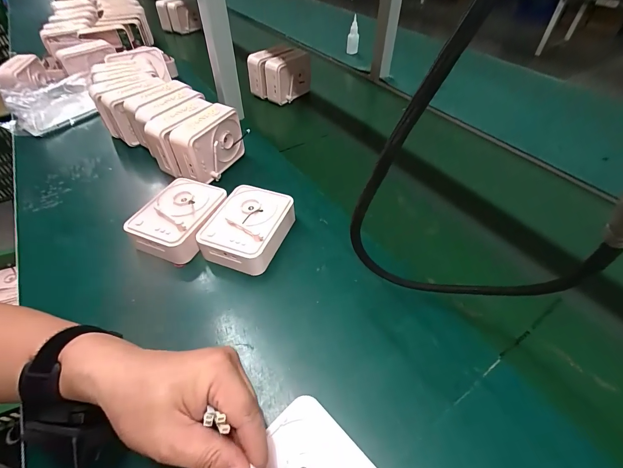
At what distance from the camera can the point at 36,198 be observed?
0.54m

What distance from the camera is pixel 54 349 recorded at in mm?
242

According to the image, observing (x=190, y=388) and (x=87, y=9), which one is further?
(x=87, y=9)

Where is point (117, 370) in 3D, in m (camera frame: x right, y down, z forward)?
(-0.138, 0.097, 0.221)

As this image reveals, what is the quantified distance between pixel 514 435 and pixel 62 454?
412 mm

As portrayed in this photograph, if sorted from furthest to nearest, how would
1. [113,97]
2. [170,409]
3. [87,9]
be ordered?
1. [87,9]
2. [113,97]
3. [170,409]

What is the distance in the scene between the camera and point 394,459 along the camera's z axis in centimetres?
28.5

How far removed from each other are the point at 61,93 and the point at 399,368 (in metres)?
0.89

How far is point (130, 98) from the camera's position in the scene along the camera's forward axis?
22.79 inches

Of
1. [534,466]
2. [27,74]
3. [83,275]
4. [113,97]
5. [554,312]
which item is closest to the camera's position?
[534,466]

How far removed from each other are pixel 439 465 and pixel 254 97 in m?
0.79

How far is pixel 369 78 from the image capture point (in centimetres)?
85.6

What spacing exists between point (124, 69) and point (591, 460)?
945 millimetres

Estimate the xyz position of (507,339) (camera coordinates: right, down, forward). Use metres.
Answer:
(0.231, 0.124, 0.366)

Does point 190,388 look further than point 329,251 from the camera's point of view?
No

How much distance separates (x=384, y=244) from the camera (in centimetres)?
46.5

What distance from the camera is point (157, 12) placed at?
3.838 feet

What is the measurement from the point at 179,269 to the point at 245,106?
530 mm

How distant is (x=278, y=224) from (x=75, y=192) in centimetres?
38.5

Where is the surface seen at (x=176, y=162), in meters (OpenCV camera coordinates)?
(-0.222, -0.119, 0.512)

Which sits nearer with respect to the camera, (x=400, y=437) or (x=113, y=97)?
(x=400, y=437)

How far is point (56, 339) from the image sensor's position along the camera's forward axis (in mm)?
248

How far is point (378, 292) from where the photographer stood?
1.275 feet
